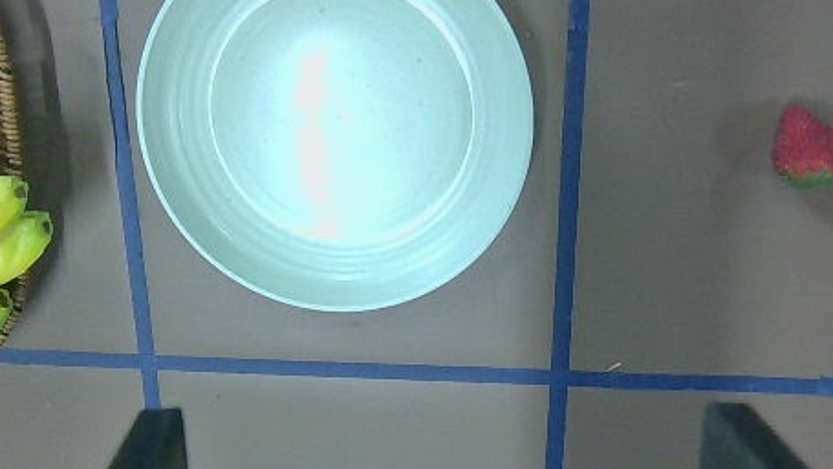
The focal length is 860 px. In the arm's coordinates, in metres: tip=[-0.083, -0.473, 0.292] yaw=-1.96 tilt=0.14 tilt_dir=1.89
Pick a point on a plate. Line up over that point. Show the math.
Plate: pixel (335, 98)
Spot straight below the gripper: (475, 125)
Offset right in the picture ≈ -0.071 m
Offset up in the picture ≈ 0.013 m
Picture right, in the arm's axes = (cos(yaw), sin(yaw)) = (cos(-1.96), sin(-1.96)) = (-0.379, -0.925)
Picture up, in the arm's axes = (-sin(yaw), cos(yaw)) = (0.925, -0.379)
Move = offset right * picture right + offset up * picture up = -0.071 * (-0.379, -0.925) + 0.013 * (0.925, -0.379) = (0.039, 0.061) m
Target = tip + move = (-0.083, -0.473) + (0.039, 0.061) = (-0.044, -0.412) m
Length of the move = sqrt(0.039^2 + 0.061^2) = 0.072 m
Already lined up (within 0.02 m)? 0.072 >= 0.02, so no
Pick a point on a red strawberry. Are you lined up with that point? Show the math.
Red strawberry: pixel (808, 147)
Spot straight below the gripper: (475, 125)
Offset right in the picture ≈ 0.153 m
Offset up in the picture ≈ -0.007 m
Picture right, in the arm's axes = (cos(yaw), sin(yaw)) = (cos(-1.96), sin(-1.96)) = (-0.379, -0.925)
Picture up, in the arm's axes = (-sin(yaw), cos(yaw)) = (0.925, -0.379)
Move = offset right * picture right + offset up * picture up = 0.153 * (-0.379, -0.925) + (-0.007) * (0.925, -0.379) = (-0.064, -0.139) m
Target = tip + move = (-0.083, -0.473) + (-0.064, -0.139) = (-0.147, -0.612) m
Length of the move = sqrt((-0.064)^2 + (-0.139)^2) = 0.153 m
Lined up (within 0.02 m)? 0.153 >= 0.02, so no
